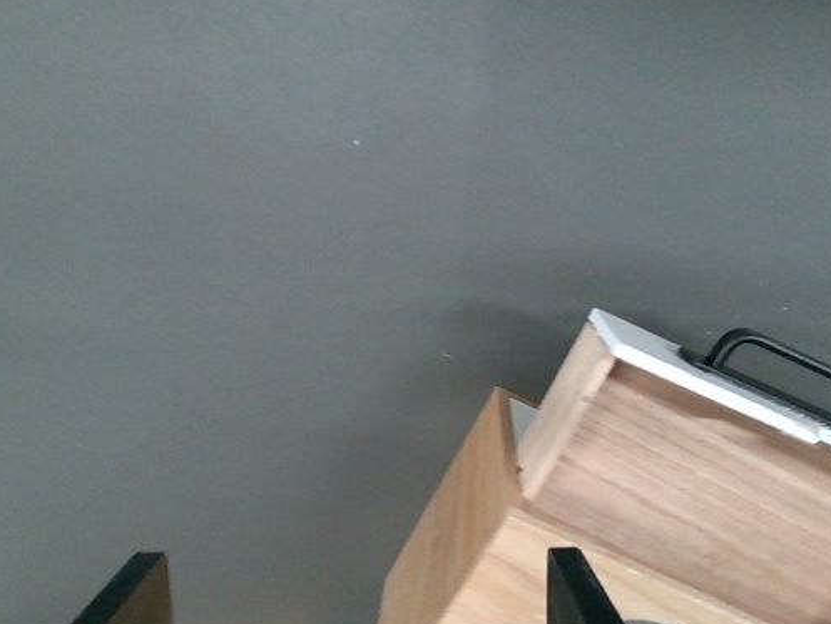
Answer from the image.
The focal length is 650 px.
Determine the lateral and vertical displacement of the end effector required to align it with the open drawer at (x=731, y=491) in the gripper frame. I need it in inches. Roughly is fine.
10 in to the right / 3 in down
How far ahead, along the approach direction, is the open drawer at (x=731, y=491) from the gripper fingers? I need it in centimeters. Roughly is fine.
31 cm
